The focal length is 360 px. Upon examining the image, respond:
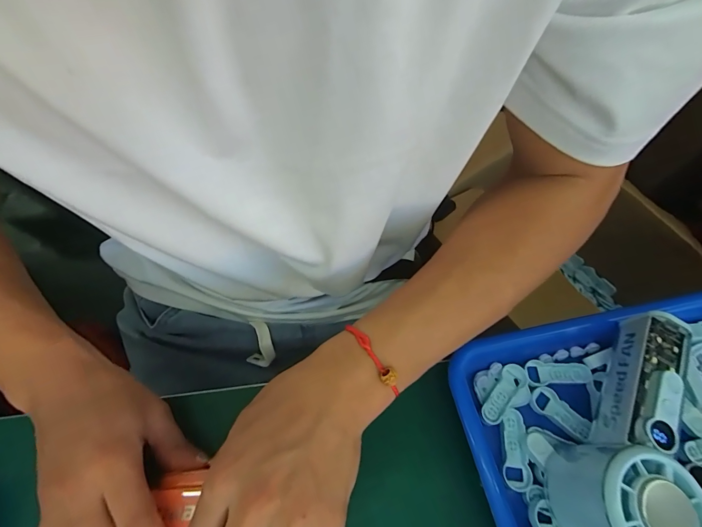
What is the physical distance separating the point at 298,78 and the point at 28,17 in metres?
0.091

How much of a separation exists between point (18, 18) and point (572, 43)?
0.202m

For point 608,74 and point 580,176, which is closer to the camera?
point 608,74

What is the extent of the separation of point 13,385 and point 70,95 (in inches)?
7.66

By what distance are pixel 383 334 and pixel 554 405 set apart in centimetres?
16.1

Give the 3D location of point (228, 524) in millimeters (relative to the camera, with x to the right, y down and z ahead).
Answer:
(-60, 127, 173)

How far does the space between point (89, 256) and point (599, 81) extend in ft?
2.414

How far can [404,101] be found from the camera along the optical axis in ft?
0.469

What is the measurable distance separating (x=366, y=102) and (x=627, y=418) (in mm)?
236

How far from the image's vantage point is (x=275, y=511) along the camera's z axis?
0.551 ft

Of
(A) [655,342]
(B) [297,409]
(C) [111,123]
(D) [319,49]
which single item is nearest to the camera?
(D) [319,49]

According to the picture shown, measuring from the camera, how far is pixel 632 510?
176 mm

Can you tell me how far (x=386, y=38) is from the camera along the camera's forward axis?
0.122 m

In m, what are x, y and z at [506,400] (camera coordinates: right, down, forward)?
(0.114, 0.100, 0.259)

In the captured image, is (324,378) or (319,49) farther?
(324,378)

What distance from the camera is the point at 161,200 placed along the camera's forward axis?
0.193m

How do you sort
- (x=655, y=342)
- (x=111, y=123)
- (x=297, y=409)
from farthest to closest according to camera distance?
(x=655, y=342) > (x=297, y=409) > (x=111, y=123)

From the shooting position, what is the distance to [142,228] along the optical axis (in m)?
0.216

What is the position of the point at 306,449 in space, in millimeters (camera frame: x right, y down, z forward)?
(-23, 94, 180)

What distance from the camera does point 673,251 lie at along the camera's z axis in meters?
0.608

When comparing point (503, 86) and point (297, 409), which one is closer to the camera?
point (503, 86)

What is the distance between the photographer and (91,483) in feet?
0.618

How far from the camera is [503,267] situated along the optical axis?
0.206 metres
